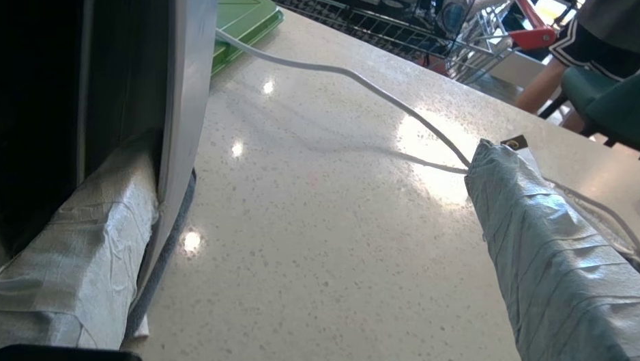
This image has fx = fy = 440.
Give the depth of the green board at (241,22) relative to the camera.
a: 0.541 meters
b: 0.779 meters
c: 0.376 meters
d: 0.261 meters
a
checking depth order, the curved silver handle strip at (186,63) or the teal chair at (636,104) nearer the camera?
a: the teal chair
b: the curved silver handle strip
b
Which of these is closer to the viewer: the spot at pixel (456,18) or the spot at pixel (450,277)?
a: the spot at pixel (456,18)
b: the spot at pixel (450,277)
b
